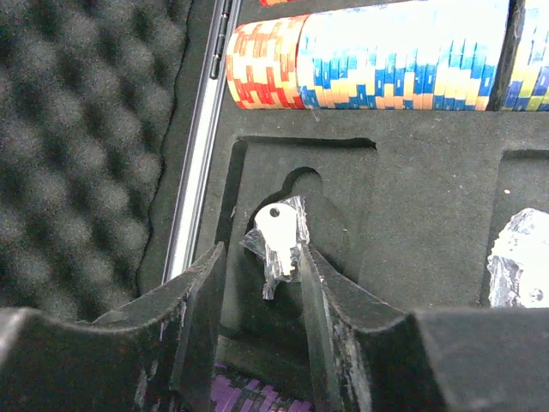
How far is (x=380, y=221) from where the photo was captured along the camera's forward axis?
12.5 cm

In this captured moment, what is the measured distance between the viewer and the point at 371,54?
0.118 meters

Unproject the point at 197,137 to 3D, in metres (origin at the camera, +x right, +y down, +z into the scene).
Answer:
(-0.038, -0.034, 0.163)

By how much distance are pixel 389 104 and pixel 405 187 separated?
3.2 centimetres

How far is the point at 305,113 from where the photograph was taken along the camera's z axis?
5.62 inches

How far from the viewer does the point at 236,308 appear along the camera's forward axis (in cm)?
15.9

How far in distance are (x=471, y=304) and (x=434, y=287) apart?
0.012 meters

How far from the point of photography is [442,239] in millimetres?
115

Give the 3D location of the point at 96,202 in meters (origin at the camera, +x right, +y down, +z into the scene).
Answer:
(-0.080, -0.003, 0.149)

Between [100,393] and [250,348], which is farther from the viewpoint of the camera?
[250,348]

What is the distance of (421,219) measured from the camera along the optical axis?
0.119 metres

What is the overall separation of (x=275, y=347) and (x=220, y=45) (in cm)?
14.2

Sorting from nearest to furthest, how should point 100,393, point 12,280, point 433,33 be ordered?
point 100,393
point 433,33
point 12,280

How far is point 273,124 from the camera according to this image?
0.493ft

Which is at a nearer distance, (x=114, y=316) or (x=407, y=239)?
(x=114, y=316)

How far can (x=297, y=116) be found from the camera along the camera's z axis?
14.5cm

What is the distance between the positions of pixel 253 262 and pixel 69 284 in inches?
3.18
